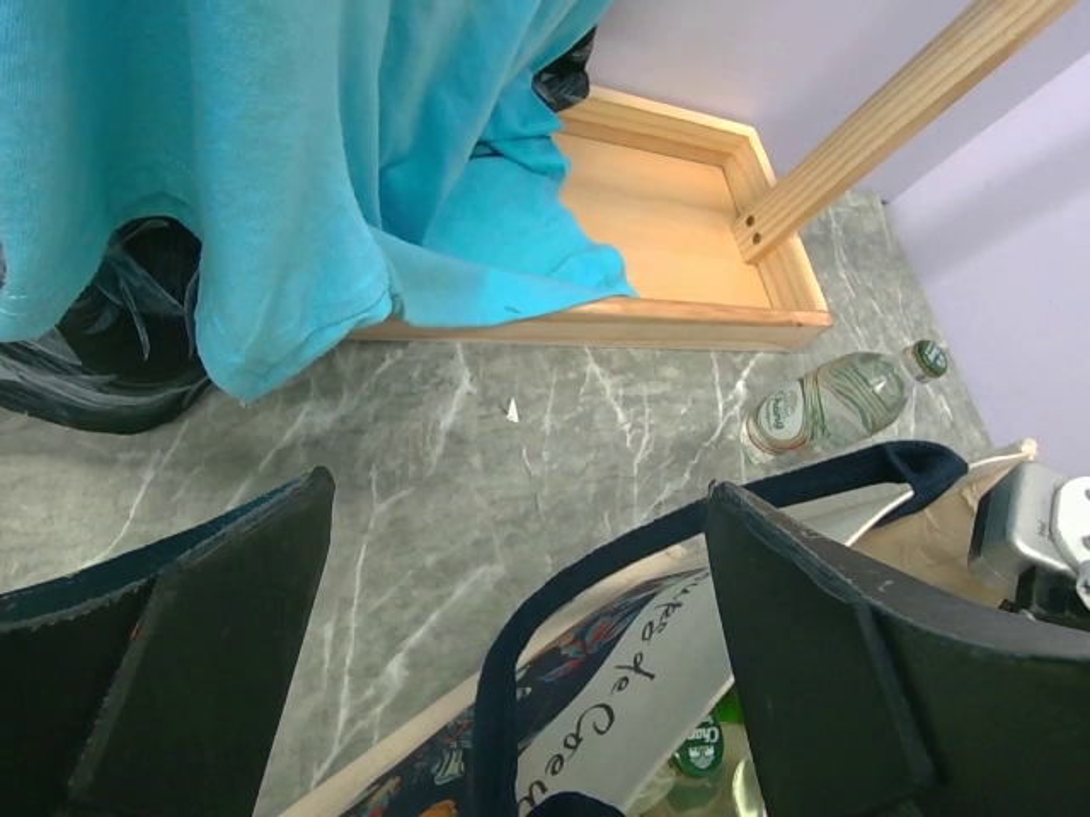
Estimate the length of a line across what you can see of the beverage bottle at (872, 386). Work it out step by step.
True size ≈ 16.9 cm
Edges: (746, 450), (942, 352)
Apparent size = √((942 − 746)² + (450 − 352)²) = 219 px
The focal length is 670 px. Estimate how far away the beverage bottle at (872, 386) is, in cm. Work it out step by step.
Depth = focal length × true size / apparent size = 670 × 16.9 / 219 = 51.7 cm
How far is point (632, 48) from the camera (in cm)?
57.4
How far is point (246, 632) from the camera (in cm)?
10.8
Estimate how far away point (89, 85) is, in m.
0.152
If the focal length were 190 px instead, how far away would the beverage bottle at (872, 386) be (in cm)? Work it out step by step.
Depth = focal length × true size / apparent size = 190 × 16.9 / 219 = 14.7 cm
